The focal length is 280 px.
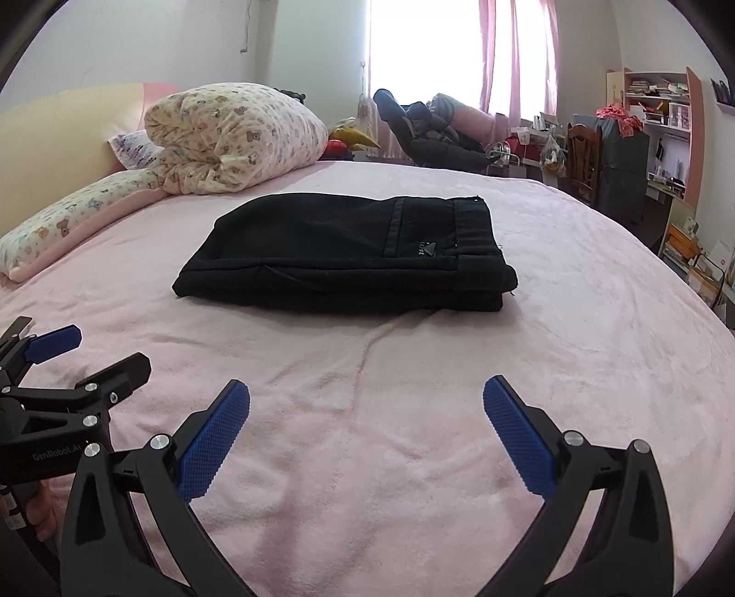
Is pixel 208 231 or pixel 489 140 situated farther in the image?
pixel 489 140

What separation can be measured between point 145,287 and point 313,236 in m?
0.219

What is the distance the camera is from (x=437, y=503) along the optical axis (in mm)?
106

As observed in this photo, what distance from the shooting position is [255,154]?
62.5 cm

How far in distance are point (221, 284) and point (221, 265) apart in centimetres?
2.0

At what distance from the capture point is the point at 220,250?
0.282 m

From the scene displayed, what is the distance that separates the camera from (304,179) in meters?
0.808

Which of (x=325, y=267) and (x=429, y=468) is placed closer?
(x=429, y=468)

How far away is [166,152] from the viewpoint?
644 mm

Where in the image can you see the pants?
(345,255)

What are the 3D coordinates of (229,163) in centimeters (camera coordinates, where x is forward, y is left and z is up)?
(61.1, 35.6, 34.8)

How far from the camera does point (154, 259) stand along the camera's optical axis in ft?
1.097

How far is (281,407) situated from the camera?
15.7 cm

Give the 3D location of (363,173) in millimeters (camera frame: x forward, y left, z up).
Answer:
(905, 16, 427)

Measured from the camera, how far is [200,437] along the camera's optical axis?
0.067 metres

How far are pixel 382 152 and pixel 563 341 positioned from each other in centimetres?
231.9

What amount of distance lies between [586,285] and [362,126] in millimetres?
2308

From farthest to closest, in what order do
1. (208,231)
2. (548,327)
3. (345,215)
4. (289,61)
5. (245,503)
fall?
(289,61) → (208,231) → (345,215) → (548,327) → (245,503)
